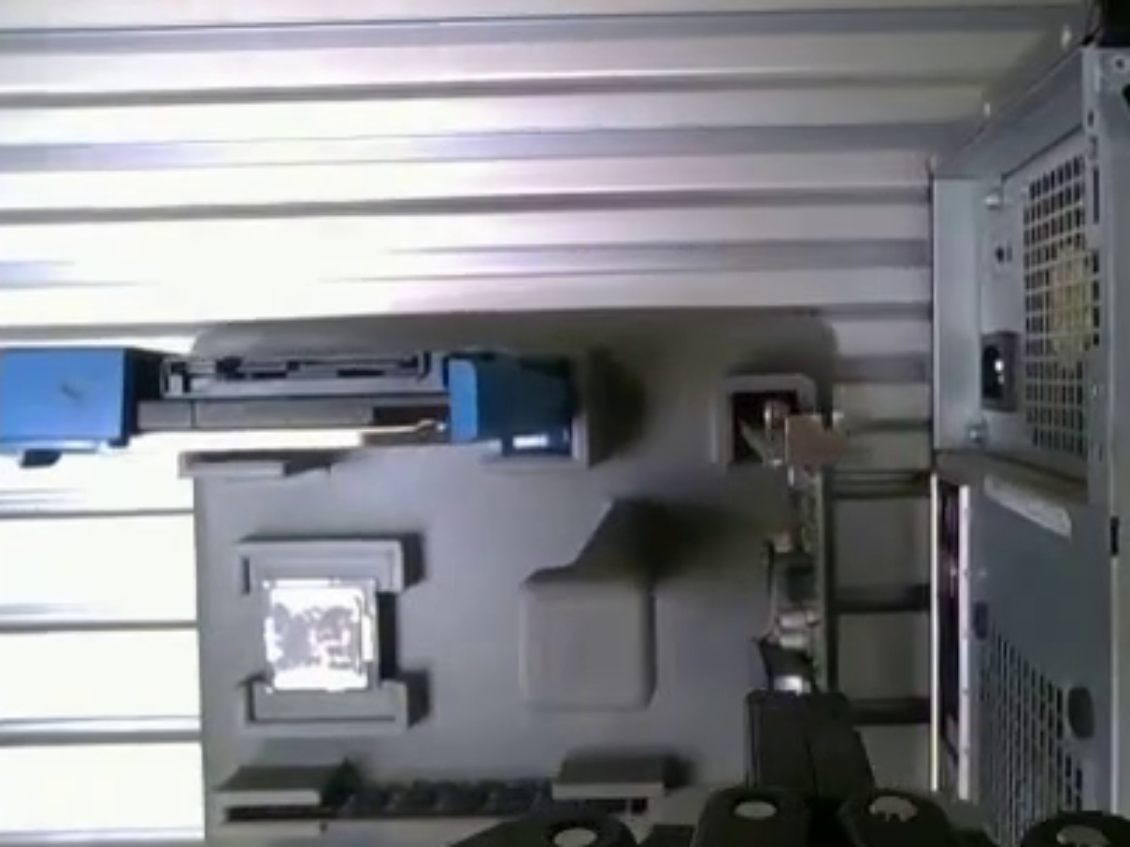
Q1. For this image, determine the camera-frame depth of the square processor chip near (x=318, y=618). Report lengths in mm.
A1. About 360 millimeters from the camera.

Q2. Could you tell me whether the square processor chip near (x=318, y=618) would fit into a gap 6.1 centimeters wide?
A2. Yes.

